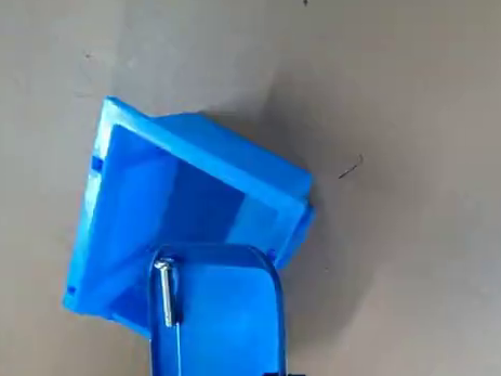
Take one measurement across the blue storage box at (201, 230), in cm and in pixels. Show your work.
Physical span ≈ 12.2 cm
Endpoints: (81, 206), (294, 249)
Span in pixels = sqrt((294 - 81)^2 + (249 - 206)^2) = 217 px
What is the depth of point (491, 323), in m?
0.279
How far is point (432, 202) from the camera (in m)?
0.259
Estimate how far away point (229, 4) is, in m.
0.246
